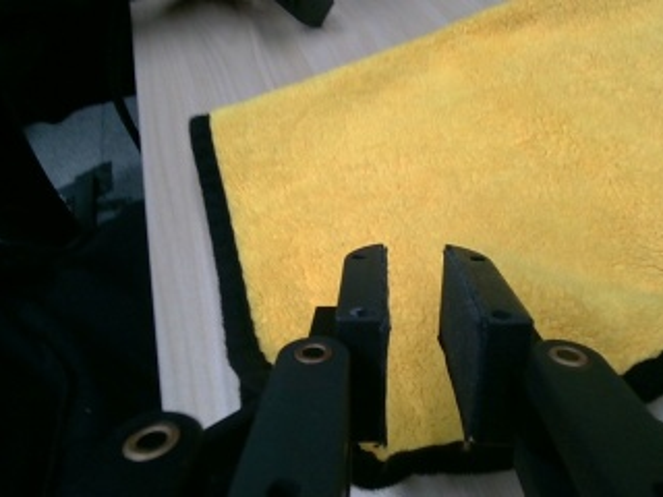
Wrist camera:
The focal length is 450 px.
which one closer to camera, pixel 438,172 or pixel 595,293?
pixel 595,293
If I'm looking through this camera, how far away is the yellow cloth at 570,177?
167 mm
need distance pixel 438,172 to the yellow cloth at 570,177
52 mm
Estimate depth: pixel 243,210.
207 mm
Depth reading at pixel 237,243?
197 mm
Depth estimate for pixel 231,315, please.
176 mm
How far is pixel 253,336 to pixel 595,293?
119 mm
